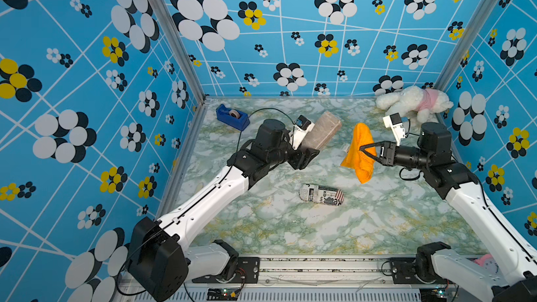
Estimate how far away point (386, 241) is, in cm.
80.8
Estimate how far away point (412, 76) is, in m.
1.171
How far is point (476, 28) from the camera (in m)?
0.936
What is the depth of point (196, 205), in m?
0.461
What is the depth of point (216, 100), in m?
1.223
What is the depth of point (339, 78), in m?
1.194
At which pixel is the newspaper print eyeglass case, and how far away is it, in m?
(326, 195), 0.871 m
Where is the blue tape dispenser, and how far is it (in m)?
(234, 119), 1.072 m
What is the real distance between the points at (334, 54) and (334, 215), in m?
0.674
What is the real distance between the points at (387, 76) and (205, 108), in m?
0.906
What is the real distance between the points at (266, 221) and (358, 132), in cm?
45.5
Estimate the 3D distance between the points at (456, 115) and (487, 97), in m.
0.186
